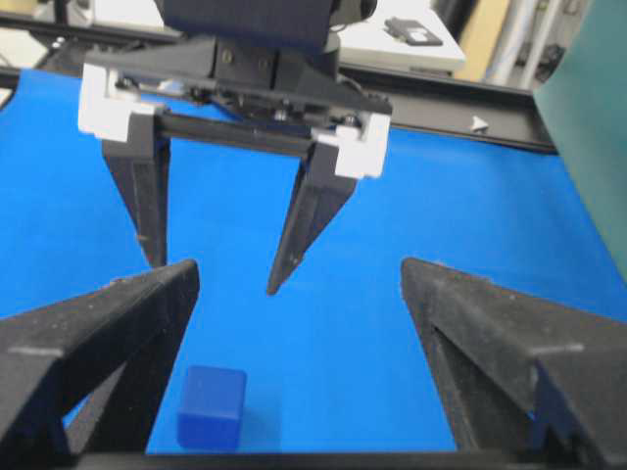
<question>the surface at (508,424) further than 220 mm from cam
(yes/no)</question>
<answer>No.</answer>
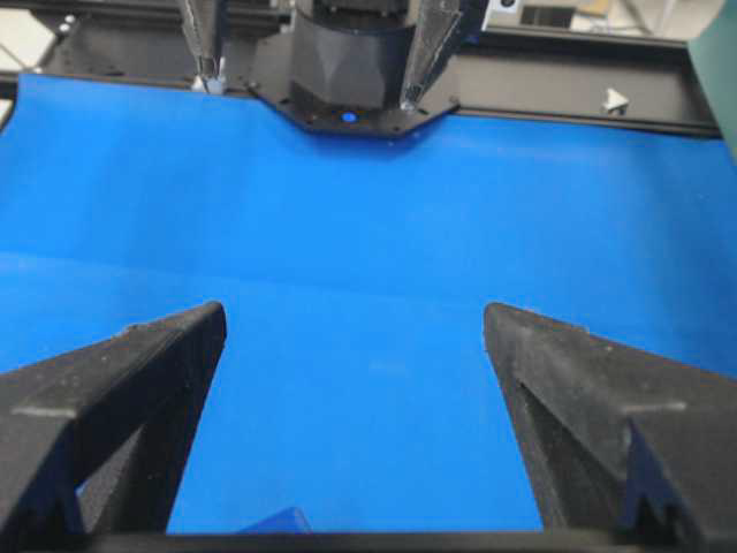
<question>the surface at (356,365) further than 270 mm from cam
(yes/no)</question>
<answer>Yes.</answer>
